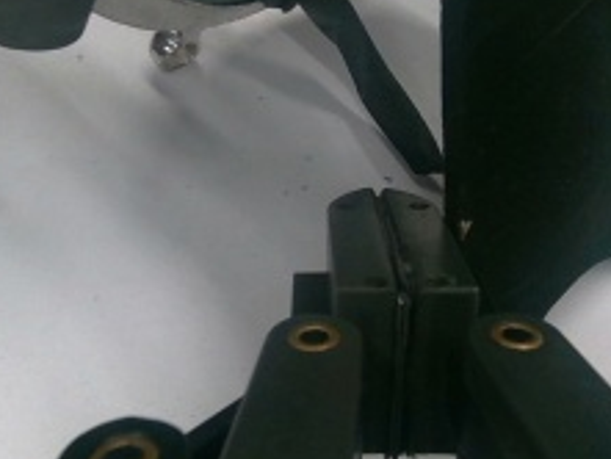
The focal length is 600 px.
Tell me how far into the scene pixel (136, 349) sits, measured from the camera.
4.6 inches
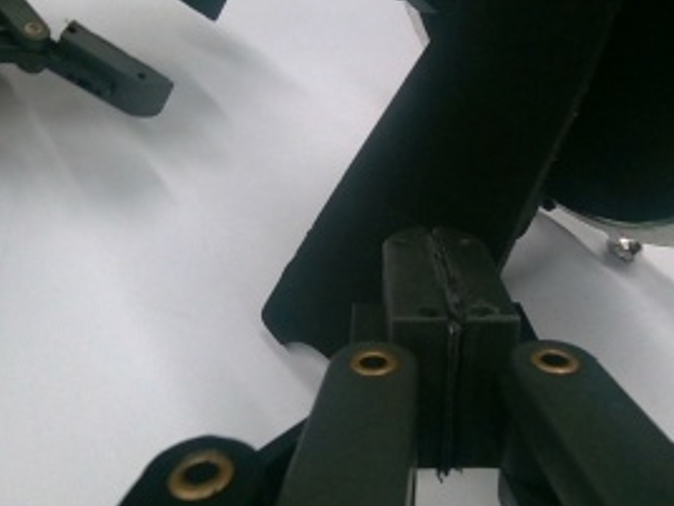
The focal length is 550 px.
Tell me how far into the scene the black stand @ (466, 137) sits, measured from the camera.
5.6 inches
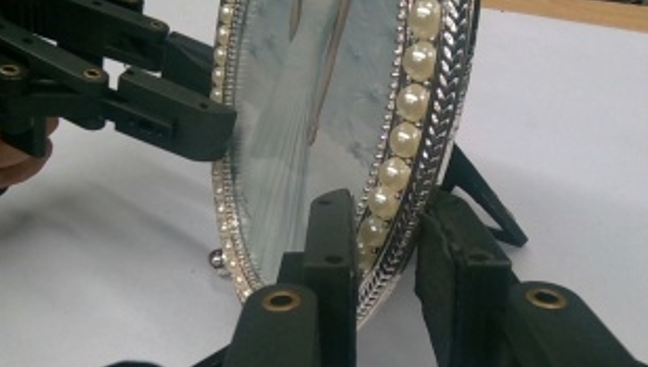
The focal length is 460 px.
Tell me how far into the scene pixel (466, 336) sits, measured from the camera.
2.9 inches
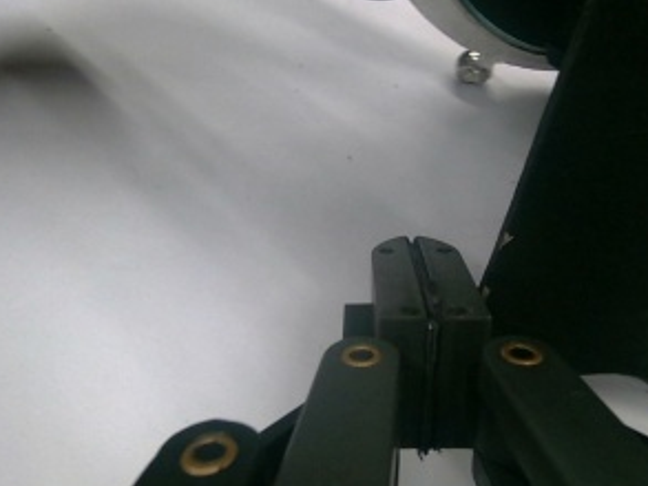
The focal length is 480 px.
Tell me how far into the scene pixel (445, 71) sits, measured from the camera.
6.5 inches
